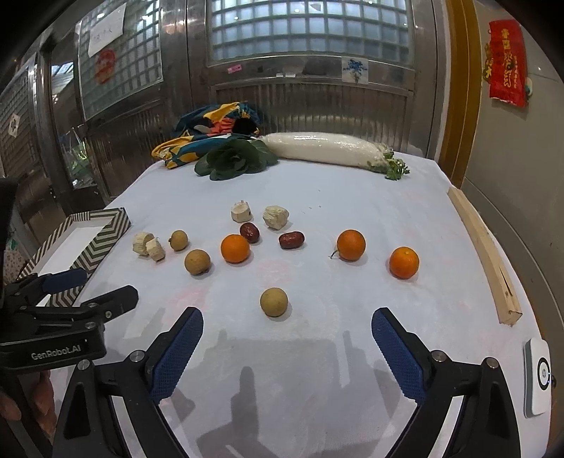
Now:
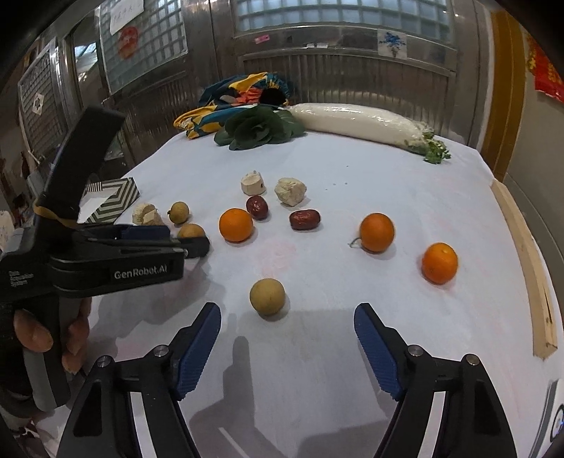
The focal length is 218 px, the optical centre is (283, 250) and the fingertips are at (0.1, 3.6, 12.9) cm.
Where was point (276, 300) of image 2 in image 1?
[282, 304]
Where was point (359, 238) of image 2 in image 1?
[337, 251]
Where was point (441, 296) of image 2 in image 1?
[409, 288]
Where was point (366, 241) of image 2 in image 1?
[343, 253]
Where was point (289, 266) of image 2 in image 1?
[285, 278]
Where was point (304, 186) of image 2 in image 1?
[287, 212]
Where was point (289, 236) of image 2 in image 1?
[280, 255]
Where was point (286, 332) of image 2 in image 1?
[292, 328]
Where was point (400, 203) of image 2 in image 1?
[368, 218]
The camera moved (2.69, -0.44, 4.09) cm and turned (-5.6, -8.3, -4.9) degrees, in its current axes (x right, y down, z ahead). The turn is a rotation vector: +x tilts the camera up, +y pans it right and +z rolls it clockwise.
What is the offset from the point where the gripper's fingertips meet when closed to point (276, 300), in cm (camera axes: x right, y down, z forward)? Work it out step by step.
Same point in image 1: (282, 304)
Lens distortion: small
Without the rotation = (282, 304) rotated by (5.6, 8.3, 4.9) degrees = (310, 283)
Shift in x = 310 - 276 = 34 px
Pixels from centre = 310 - 283 = 27 px
Depth = (focal length × move right - pixels from centre × move ahead) / shift = (218 × 2.69 - 27 × 4.09) / 34 = (586.42 - 110.43) / 34 = 475.99 / 34 = 14.0 cm
Right of the camera = (x - centre x) × depth / focal length = (276 - 283) × 14.0 / 218 = -0.4 cm
Down from the camera = (y - centre y) × depth / focal length = (300 - 250) × 14.0 / 218 = 3.2 cm
Offset = (right, down, depth) - fingertips = (-0.4, 3.2, 14.0) - (0.1, 3.6, 12.9) = (-0.5, -0.4, 1.1) cm
Between the fingers? maybe
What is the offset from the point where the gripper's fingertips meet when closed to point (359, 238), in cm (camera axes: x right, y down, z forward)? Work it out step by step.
Same point in image 1: (337, 251)
Lens distortion: too large to triangulate
Estimated depth ≈ 19.3 cm
Right of the camera ≈ 7.0 cm
Down from the camera ≈ -1.1 cm
Offset = (right, down, depth) - fingertips = (7.0, -1.1, 19.3) - (0.1, 3.6, 12.9) = (6.9, -4.7, 6.4) cm
Between the fingers? no
